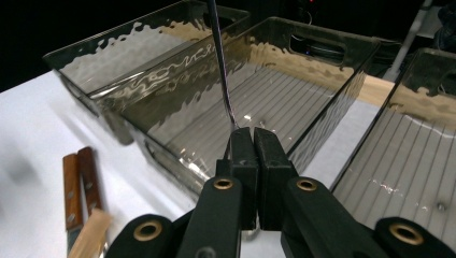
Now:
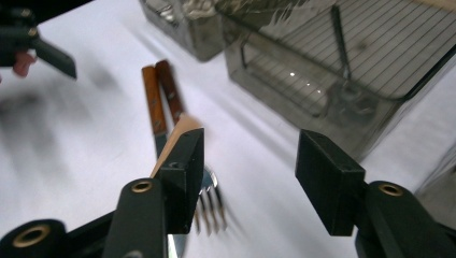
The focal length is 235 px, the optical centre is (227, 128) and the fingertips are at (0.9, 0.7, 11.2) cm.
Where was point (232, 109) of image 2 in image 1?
[148, 192]
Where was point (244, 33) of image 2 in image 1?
[141, 133]
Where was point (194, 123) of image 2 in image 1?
[103, 221]
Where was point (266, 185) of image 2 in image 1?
out of view
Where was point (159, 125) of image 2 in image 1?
[73, 220]
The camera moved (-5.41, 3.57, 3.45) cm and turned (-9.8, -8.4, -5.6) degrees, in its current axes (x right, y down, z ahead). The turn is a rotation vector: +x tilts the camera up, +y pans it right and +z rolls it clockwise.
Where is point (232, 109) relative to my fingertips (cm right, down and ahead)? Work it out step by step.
In image 1: (148, 192)
Lens distortion: small
Without the rotation = (148, 192) rotated by (9.8, 8.4, 5.6) degrees = (183, 143)
Shift in x = 183 - 232 = -49 px
Pixels from centre = 183 - 227 = -44 px
Depth = (focal length × move right - pixels from centre × move ahead) / shift = (235 × (-5.41) - (-44) × 3.45) / (-49) = (-1271.35 - (-151.8)) / (-49) = -1119.55 / (-49) = 22.8 cm
Right of the camera = (x - centre x) × depth / focal length = (232 - 227) × 22.8 / 235 = 0.5 cm
Down from the camera = (y - centre y) × depth / focal length = (109 - 128) × 22.8 / 235 = -1.8 cm
From the fingertips = (right, down, depth) - fingertips = (0.5, -1.8, 22.8) - (0.9, 0.7, 11.2) = (-0.4, -2.5, 11.6) cm
Between the fingers? no
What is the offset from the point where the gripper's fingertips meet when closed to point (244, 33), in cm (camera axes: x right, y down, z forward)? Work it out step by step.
In image 1: (141, 133)
Lens distortion: small
Without the rotation = (141, 133) rotated by (9.8, 8.4, 5.6) degrees = (179, 87)
Shift in x = 179 - 244 = -65 px
Pixels from centre = 179 - 227 = -48 px
Depth = (focal length × move right - pixels from centre × move ahead) / shift = (235 × (-5.41) - (-48) × 3.45) / (-65) = (-1271.35 - (-165.6)) / (-65) = -1105.75 / (-65) = 17.0 cm
Right of the camera = (x - centre x) × depth / focal length = (244 - 227) × 17.0 / 235 = 1.2 cm
Down from the camera = (y - centre y) × depth / focal length = (33 - 128) × 17.0 / 235 = -6.9 cm
From the fingertips = (right, down, depth) - fingertips = (1.2, -6.9, 17.0) - (0.9, 0.7, 11.2) = (0.3, -7.6, 5.8) cm
Between the fingers? no
